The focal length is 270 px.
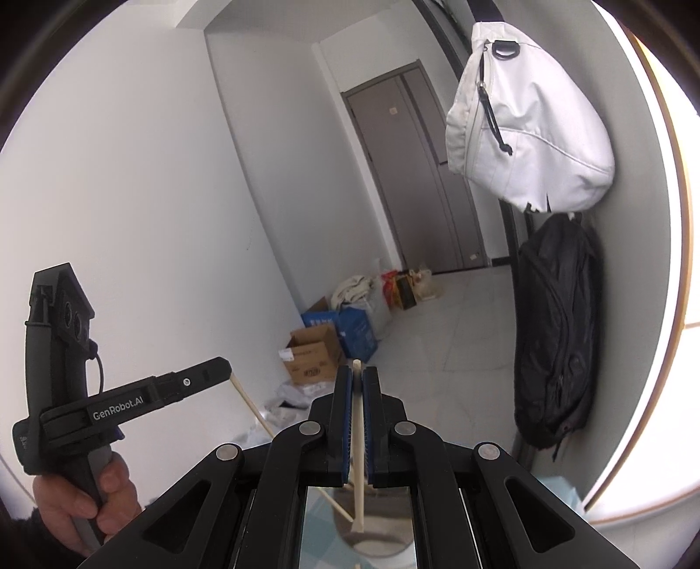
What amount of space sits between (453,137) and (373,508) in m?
0.450

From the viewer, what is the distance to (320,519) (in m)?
0.350

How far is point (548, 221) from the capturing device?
380 mm

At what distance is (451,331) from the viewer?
5.034 ft

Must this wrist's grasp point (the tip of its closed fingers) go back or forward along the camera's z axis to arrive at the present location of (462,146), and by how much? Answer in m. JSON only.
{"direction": "forward", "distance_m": 0.136}

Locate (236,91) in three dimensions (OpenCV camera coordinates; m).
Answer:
(-0.745, -1.308, 1.145)

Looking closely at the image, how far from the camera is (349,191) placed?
2.127 metres

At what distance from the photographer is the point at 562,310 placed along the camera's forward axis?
303 mm

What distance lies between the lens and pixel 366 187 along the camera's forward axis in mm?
2381

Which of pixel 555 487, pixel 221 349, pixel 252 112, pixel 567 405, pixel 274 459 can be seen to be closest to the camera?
pixel 274 459

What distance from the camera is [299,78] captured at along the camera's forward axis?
1.627 meters

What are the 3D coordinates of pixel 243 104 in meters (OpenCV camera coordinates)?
(-0.698, -1.213, 1.200)

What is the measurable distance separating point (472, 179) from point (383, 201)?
227.1cm

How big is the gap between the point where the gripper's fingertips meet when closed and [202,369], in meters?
0.115

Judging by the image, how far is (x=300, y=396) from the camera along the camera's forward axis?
1.223 metres

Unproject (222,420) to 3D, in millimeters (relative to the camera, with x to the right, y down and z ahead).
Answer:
(-596, 512, 1005)

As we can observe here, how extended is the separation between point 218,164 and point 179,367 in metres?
0.965

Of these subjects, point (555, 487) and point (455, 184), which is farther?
point (455, 184)

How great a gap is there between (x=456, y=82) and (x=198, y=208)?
2161 millimetres

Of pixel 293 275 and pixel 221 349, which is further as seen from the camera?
pixel 293 275

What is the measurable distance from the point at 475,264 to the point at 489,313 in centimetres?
92.4

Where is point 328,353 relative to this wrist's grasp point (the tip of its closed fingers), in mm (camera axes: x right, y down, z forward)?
(-136, 188, 1089)

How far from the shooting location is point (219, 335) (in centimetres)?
106.5

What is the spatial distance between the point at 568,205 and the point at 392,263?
2.410m

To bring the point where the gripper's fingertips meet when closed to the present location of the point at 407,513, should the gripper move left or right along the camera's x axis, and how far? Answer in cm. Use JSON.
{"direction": "right", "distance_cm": 5.7}

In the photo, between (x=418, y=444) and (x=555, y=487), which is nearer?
(x=418, y=444)

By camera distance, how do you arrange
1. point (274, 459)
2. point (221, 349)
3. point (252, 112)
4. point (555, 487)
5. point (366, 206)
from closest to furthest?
point (274, 459), point (555, 487), point (221, 349), point (252, 112), point (366, 206)
